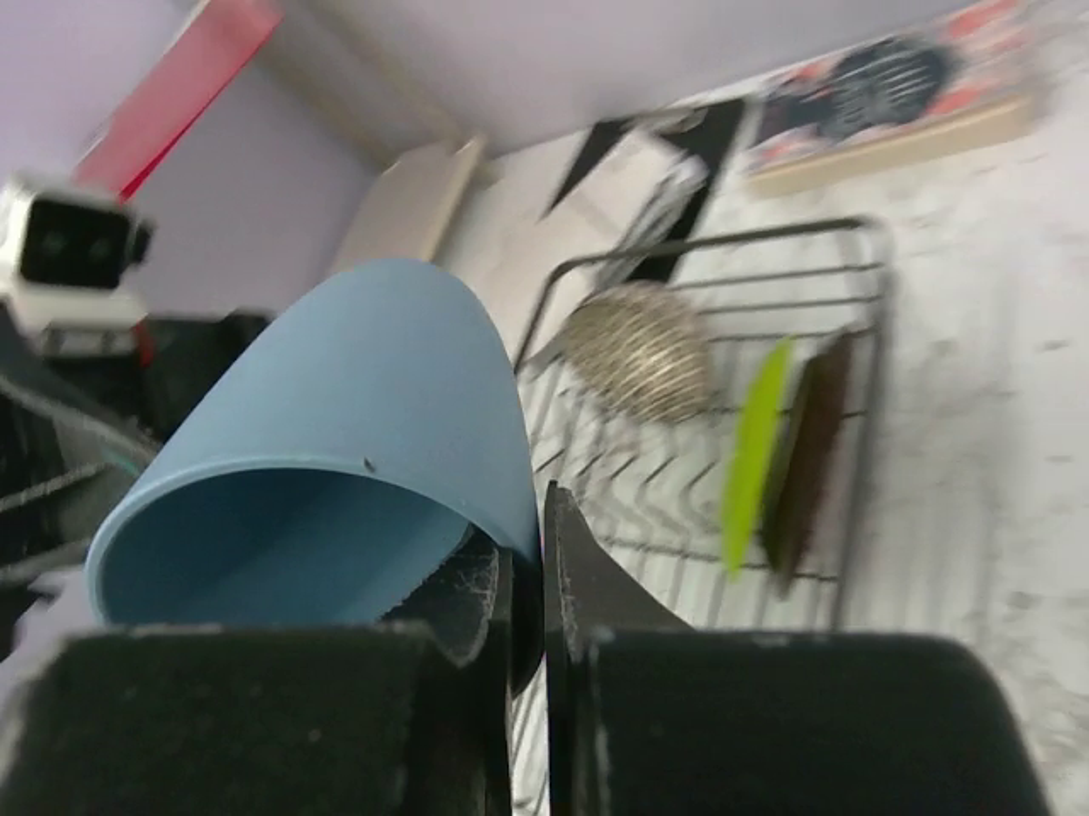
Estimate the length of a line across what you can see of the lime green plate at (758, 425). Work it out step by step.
Actual span ≈ 12.5 cm
Edges: (728, 569), (776, 343)
Apparent span = √((776 − 728)² + (569 − 343)²) = 231 px
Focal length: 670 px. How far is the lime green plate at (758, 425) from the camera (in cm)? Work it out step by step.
Depth = focal length × actual span ÷ apparent span = 670 × 12.5 ÷ 231 = 36.3 cm
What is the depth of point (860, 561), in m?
0.403
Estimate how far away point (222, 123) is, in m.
0.797
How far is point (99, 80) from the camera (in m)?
0.706
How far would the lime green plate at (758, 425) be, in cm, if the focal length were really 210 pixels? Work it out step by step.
Depth = focal length × actual span ÷ apparent span = 210 × 12.5 ÷ 231 = 11.4 cm
